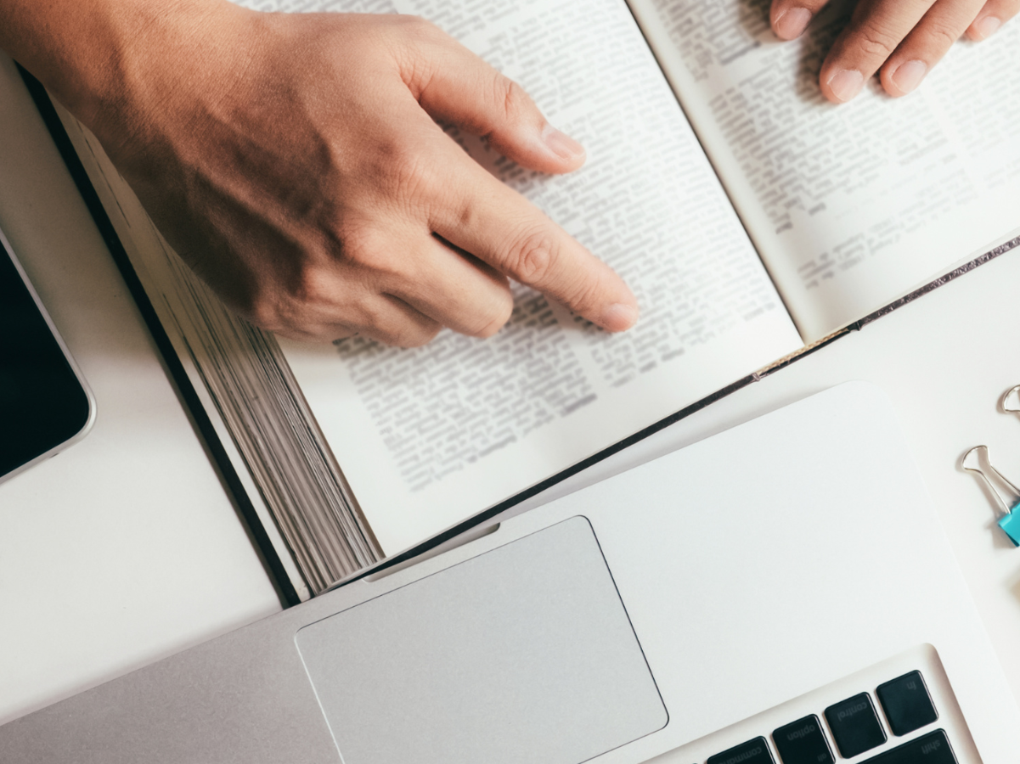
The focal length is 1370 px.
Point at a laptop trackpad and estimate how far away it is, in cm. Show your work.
Pixel: (481, 678)
Opposite edges: (337, 741), (628, 615)
Apparent size = √((628 - 337)² + (741 - 615)²) = 317 px
Physical size ≈ 10.4 cm
Distance = focal length × physical size / apparent size = 1370 × 10.4 / 317 = 44.9 cm
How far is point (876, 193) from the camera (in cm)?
45.1
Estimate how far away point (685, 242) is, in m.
0.446
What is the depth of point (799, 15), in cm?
44.9
